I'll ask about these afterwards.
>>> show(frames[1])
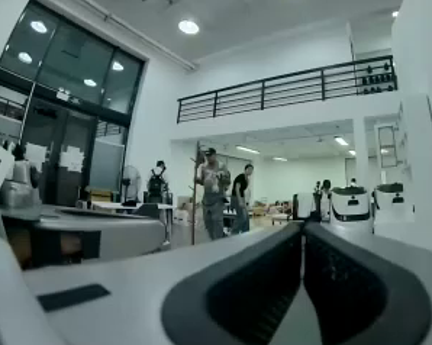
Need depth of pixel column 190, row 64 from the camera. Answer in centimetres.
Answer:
~612 cm
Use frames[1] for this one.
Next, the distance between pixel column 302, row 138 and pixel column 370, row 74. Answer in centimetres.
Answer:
~206 cm
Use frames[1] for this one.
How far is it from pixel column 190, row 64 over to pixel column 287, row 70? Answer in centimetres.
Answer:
~315 cm
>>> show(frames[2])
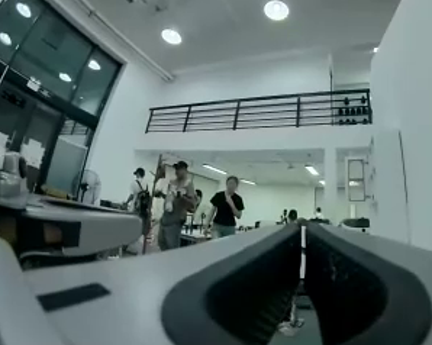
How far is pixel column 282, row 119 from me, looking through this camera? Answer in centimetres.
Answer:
~412 cm
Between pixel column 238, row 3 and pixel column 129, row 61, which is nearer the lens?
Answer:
pixel column 238, row 3
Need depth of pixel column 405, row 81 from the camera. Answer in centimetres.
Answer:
~117 cm
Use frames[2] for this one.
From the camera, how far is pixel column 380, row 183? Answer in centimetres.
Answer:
~149 cm
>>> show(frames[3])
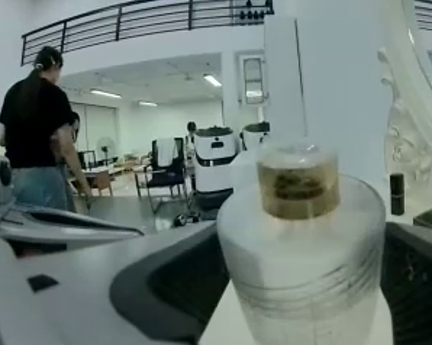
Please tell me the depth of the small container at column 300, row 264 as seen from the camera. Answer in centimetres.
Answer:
~8 cm
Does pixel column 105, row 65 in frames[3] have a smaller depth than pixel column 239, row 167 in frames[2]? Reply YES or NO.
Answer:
YES
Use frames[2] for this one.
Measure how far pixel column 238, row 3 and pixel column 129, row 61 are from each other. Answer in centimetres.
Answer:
~328 cm
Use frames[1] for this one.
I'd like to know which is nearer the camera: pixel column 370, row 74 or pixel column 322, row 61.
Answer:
pixel column 370, row 74
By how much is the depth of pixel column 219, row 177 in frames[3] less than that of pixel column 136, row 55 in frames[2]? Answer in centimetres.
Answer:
274 cm
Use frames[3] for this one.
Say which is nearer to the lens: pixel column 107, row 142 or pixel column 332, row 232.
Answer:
pixel column 332, row 232
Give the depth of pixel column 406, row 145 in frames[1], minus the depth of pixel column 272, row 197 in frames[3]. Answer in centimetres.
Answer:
144 cm
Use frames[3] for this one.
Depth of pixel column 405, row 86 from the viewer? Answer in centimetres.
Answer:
~27 cm
